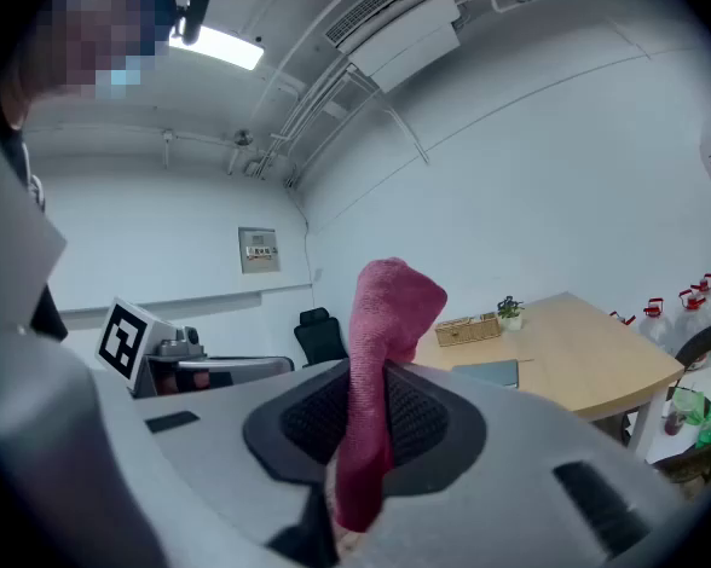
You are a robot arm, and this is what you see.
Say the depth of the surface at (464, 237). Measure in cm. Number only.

120.7

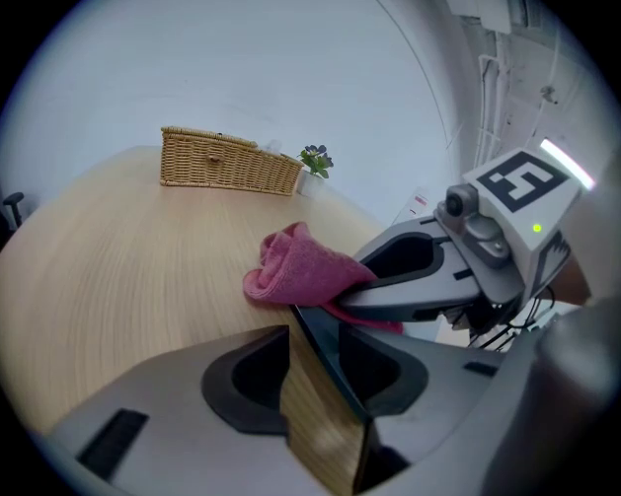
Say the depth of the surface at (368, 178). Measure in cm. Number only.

124.8

